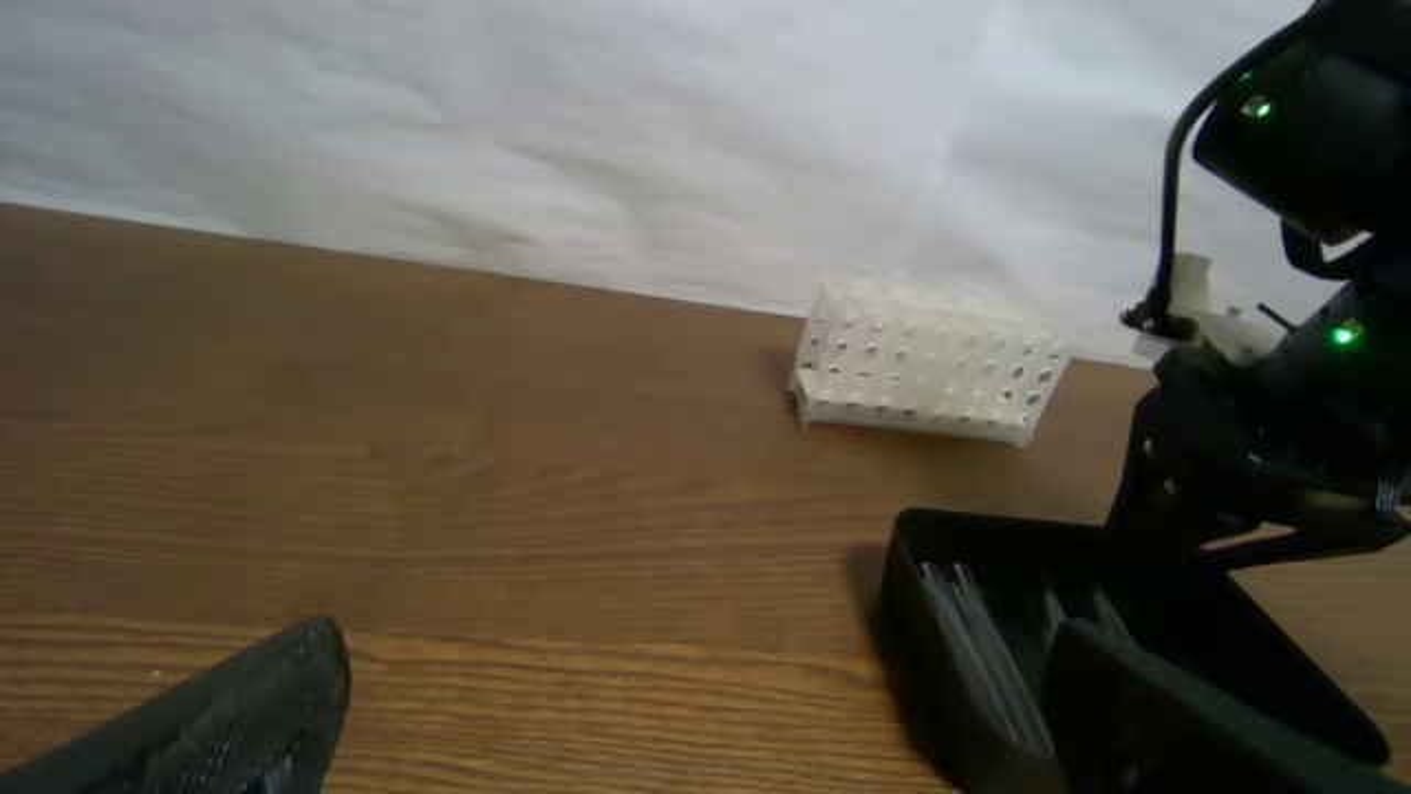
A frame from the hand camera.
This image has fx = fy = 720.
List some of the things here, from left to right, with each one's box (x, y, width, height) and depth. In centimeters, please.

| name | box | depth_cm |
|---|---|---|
| white perforated rack | [789, 280, 280, 166] | 48.1 |
| black plastic bin | [882, 509, 507, 285] | 37.7 |

